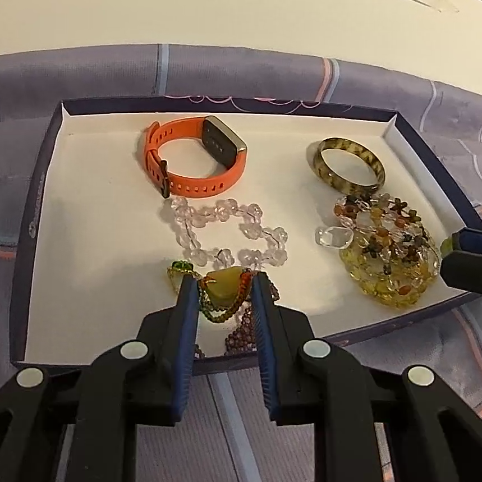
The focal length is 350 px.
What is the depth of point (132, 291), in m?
0.17
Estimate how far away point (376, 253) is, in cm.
19.6
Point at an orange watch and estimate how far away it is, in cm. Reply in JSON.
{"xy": [220, 142], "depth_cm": 23.3}
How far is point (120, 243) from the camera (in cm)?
18.3
